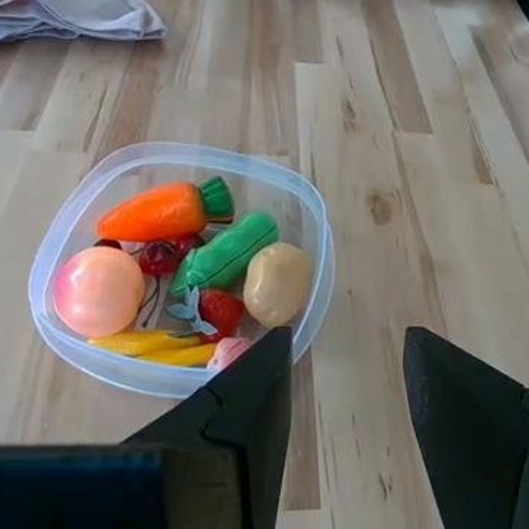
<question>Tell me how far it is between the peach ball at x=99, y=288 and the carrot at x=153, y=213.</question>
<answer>65 mm</answer>
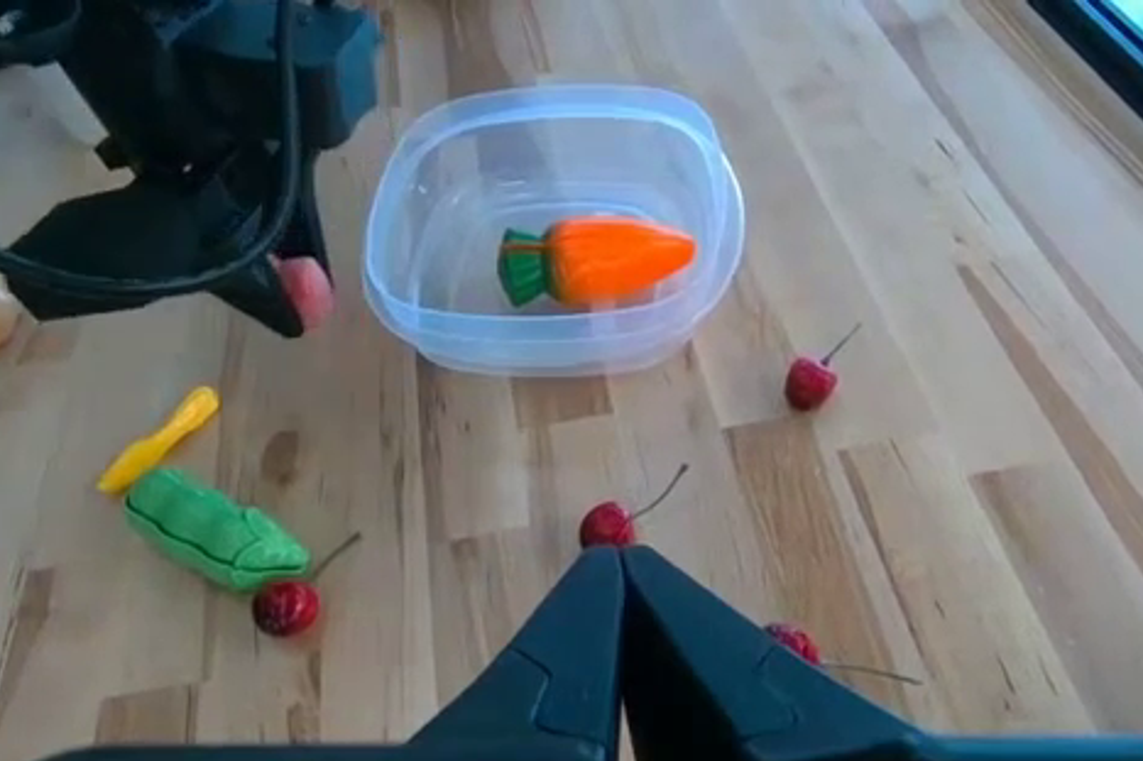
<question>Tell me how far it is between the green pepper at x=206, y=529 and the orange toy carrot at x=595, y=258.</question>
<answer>210 mm</answer>
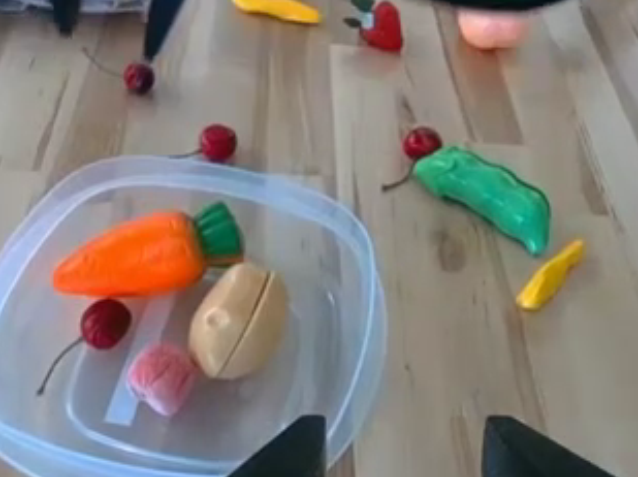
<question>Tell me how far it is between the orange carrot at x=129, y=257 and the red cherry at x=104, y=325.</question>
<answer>33 mm</answer>
